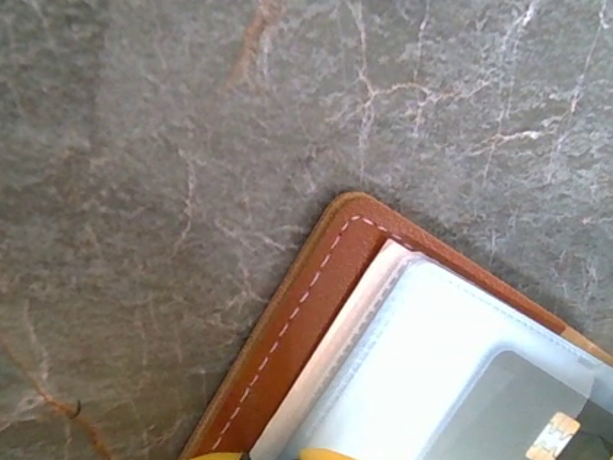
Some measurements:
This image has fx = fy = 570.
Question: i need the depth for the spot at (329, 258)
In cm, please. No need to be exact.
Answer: 9 centimeters

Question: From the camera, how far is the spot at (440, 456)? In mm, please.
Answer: 103 millimeters

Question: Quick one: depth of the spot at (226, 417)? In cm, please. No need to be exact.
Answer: 8 centimeters

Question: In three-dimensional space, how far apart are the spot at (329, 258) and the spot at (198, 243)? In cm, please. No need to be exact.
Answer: 2 centimeters

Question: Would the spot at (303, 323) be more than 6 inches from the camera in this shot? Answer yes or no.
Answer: No

